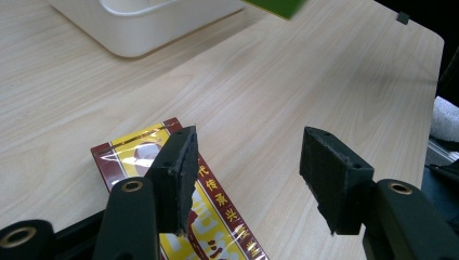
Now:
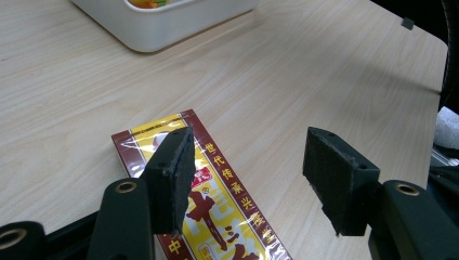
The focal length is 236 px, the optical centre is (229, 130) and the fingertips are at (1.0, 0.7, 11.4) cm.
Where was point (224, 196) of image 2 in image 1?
[208, 209]
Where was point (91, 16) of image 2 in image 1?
[74, 22]
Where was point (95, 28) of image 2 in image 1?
[78, 34]
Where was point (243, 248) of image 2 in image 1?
out of view
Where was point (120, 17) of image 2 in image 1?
[102, 22]
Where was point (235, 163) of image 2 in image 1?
[221, 172]
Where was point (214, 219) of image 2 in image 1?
[197, 233]
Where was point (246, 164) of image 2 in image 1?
[233, 172]
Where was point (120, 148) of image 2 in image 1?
[100, 162]
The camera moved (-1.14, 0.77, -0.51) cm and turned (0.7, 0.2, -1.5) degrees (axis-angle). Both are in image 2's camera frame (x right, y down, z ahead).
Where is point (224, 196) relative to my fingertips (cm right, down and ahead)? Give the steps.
Same point in image 1: (208, 209)
Lens distortion: small
With the camera's turn undone = (208, 209) rotated by (-0.7, -0.2, 1.5) degrees = (205, 212)
Shift in x = 205 - 224 = -19 px
Pixels from centre = 205 - 229 = -24 px
Depth = (focal length * move right - pixels from centre * move ahead) / shift = (236 * (-1.14) - (-24) * (-0.51)) / (-19) = (-269.04 - 12.24) / (-19) = -281.28 / (-19) = 14.8 cm
Right of the camera = (x - centre x) * depth / focal length = (224 - 229) * 14.8 / 236 = -0.3 cm
Down from the camera = (y - centre y) * depth / focal length = (196 - 130) * 14.8 / 236 = 4.1 cm
From the fingertips = (right, down, depth) - fingertips = (-0.3, 4.1, 14.8) - (1.0, 0.7, 11.4) = (-1.3, 3.4, 3.4) cm
Between the fingers? no
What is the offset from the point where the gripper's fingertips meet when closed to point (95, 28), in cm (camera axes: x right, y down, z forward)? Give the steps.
Same point in image 1: (78, 34)
Lens distortion: small
With the camera's turn undone = (78, 34) rotated by (-0.7, -0.2, 1.5) degrees = (80, 33)
Shift in x = 80 - 95 = -15 px
Pixels from centre = 80 - 229 = -149 px
Depth = (focal length * move right - pixels from centre * move ahead) / shift = (236 * (-1.14) - (-149) * (-0.51)) / (-15) = (-269.04 - 75.99) / (-15) = -345.03 / (-15) = 23.0 cm
Right of the camera ≈ -13.2 cm
Down from the camera ≈ -10.0 cm
From the fingertips = (right, down, depth) - fingertips = (-13.2, -10.0, 23.0) - (1.0, 0.7, 11.4) = (-14.2, -10.7, 11.6) cm
Between the fingers? no
